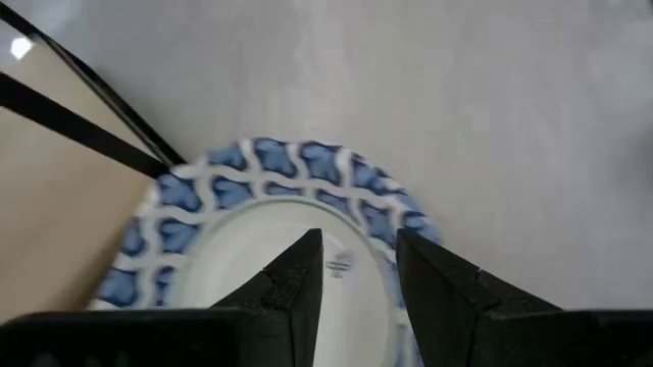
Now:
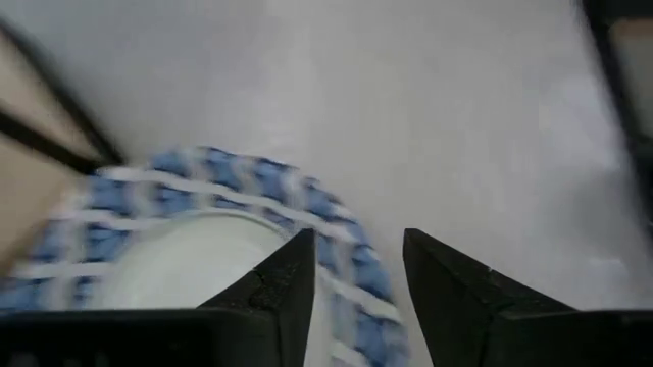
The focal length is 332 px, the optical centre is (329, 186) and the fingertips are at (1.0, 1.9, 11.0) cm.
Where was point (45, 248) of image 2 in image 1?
[132, 243]
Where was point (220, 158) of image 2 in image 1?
[272, 146]
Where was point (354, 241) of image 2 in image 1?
[406, 210]
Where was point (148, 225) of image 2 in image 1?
[212, 217]
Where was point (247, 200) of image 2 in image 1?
[299, 184]
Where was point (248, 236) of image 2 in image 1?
[303, 218]
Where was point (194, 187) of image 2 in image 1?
[249, 177]
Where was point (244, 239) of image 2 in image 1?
[300, 222]
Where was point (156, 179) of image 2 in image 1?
[215, 174]
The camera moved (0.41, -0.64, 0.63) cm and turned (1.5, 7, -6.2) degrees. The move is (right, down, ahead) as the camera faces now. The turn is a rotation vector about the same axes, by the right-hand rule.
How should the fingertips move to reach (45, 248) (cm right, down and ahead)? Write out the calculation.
In image 1: (132, 243)
Lens distortion: small
With the camera's turn undone = (132, 243) rotated by (-1.5, -7, 6.2) degrees = (65, 231)
Shift in x = 65 - 45 = 20 px
Pixels from centre = 65 - 329 = -264 px
Depth = (focal length · move right - pixels from centre · move ahead) / shift = (332 · 0.41 - (-264) · 0.63) / 20 = (136.12 - (-166.32)) / 20 = 302.44 / 20 = 15.1 cm
Right of the camera ≈ -13.1 cm
Down from the camera ≈ 2.8 cm
Offset = (right, down, depth) - fingertips = (-13.1, 2.8, 15.1) - (1.0, 1.9, 11.0) = (-14.1, 0.9, 4.1) cm
Between the fingers? no
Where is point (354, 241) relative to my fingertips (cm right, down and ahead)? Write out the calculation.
In image 1: (406, 210)
Lens distortion: small
With the camera's turn undone = (406, 210) rotated by (-1.5, -7, 6.2) degrees = (361, 224)
Shift in y = 224 - 241 = -17 px
Pixels from centre = 224 - 186 = 38 px
Depth = (focal length · move down - pixels from centre · move ahead) / shift = (332 · (-0.64) - 38 · 0.63) / (-17) = (-212.48 - 23.94) / (-17) = -236.42 / (-17) = 13.9 cm
Right of the camera = (x - centre x) · depth / focal length = (354 - 329) · 13.9 / 332 = 1.0 cm
Down from the camera = (y - centre y) · depth / focal length = (241 - 186) · 13.9 / 332 = 2.3 cm
Offset = (right, down, depth) - fingertips = (1.0, 2.3, 13.9) - (1.0, 1.9, 11.0) = (0.0, 0.4, 2.9) cm
Between the fingers? no
